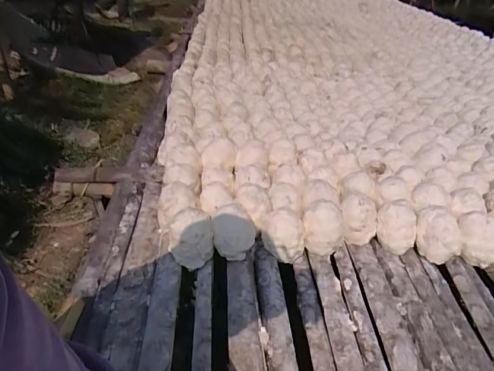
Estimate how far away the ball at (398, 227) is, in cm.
81.4
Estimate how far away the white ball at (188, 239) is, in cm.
73.7
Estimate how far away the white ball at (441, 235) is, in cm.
80.6
